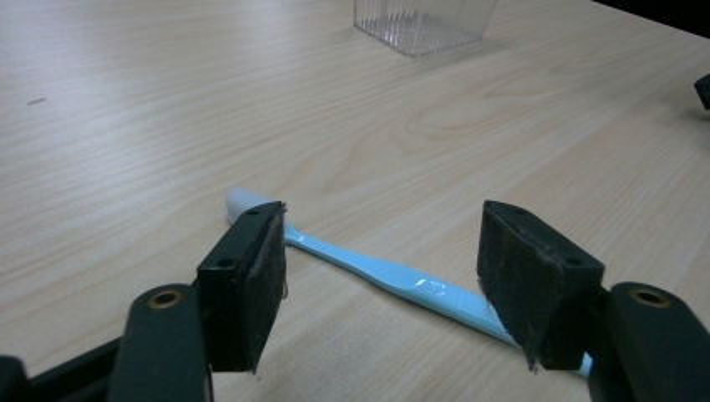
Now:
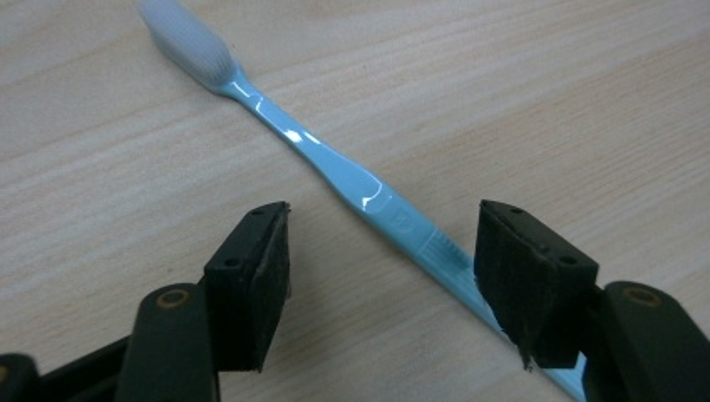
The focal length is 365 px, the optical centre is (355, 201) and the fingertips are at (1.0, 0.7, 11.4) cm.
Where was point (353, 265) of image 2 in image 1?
[411, 338]
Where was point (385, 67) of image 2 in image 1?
[386, 206]
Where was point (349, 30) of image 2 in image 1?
[352, 194]
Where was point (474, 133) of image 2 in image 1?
[468, 224]
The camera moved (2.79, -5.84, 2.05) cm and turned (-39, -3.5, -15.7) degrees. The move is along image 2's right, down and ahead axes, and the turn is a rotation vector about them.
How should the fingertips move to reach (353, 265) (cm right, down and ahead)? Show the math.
In image 1: (411, 338)
Lens distortion: small
Corrected for the turn = (411, 338) rotated by (39, 3.5, 15.7) degrees = (429, 96)
Shift in y = 96 - 265 = -169 px
Pixels from centre = 96 - 201 = -105 px
Depth = (focal length × move down - pixels from centre × move ahead) / shift = (365 × (-5.84) - (-105) × 2.05) / (-169) = (-2131.6 - (-215.25)) / (-169) = -1916.35 / (-169) = 11.3 cm
Right of the camera = (x - centre x) × depth / focal length = (353 - 355) × 11.3 / 365 = -0.1 cm
Down from the camera = (y - centre y) × depth / focal length = (265 - 201) × 11.3 / 365 = 2.0 cm
From the fingertips = (right, down, depth) - fingertips = (-0.1, 2.0, 11.3) - (1.0, 0.7, 11.4) = (-1.1, 1.3, -0.1) cm
Would closing now pinch that exact spot? maybe
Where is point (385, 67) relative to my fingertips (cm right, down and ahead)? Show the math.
In image 1: (386, 206)
Lens distortion: small
Corrected for the turn = (386, 206) rotated by (39, 3.5, 15.7) degrees = (458, -67)
Shift in y = -67 - 67 = -134 px
Pixels from centre = -67 - 201 = -268 px
Depth = (focal length × move down - pixels from centre × move ahead) / shift = (365 × (-5.84) - (-268) × 2.05) / (-134) = (-2131.6 - (-549.4)) / (-134) = -1582.2 / (-134) = 11.8 cm
Right of the camera = (x - centre x) × depth / focal length = (385 - 355) × 11.8 / 365 = 1.0 cm
Down from the camera = (y - centre y) × depth / focal length = (67 - 201) × 11.8 / 365 = -4.3 cm
From the fingertips = (right, down, depth) - fingertips = (1.0, -4.3, 11.8) - (1.0, 0.7, 11.4) = (0.0, -5.0, 0.4) cm
Would closing now pinch that exact spot? no
